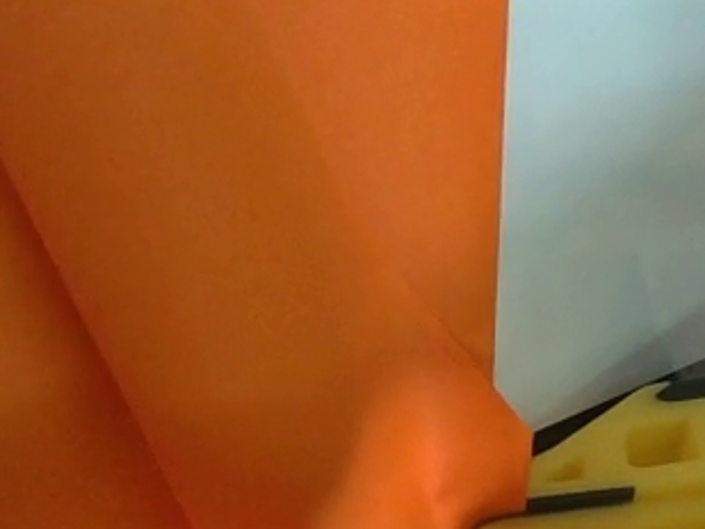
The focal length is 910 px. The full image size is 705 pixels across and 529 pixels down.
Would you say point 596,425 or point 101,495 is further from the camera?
point 596,425

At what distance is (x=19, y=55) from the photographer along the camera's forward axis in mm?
79

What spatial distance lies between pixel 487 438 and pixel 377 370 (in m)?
0.020

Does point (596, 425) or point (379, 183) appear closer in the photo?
point (379, 183)

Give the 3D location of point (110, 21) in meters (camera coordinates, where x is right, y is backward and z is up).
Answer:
(-0.020, -0.081, 0.021)

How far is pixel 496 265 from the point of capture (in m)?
0.126

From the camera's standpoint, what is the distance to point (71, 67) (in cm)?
8.1

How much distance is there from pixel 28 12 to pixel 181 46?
0.013 metres

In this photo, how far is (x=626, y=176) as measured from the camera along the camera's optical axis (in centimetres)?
14.3

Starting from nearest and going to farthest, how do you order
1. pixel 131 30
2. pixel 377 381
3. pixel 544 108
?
pixel 131 30
pixel 377 381
pixel 544 108

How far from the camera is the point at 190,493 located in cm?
9.9

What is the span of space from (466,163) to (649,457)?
54 millimetres

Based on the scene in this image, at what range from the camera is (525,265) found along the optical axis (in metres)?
0.132

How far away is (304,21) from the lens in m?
0.103

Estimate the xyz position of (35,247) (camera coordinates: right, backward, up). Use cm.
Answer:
(-3.0, -9.2, 0.2)

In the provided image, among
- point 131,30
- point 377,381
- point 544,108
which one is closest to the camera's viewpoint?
point 131,30

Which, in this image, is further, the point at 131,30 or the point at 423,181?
the point at 423,181

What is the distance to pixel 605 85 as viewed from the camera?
137 millimetres

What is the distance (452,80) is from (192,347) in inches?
1.92

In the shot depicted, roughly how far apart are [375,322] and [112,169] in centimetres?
3.6

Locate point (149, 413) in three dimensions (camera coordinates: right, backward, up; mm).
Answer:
(-20, -94, -15)

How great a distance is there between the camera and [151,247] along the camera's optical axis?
0.088 metres

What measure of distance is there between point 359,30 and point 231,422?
1.85 inches
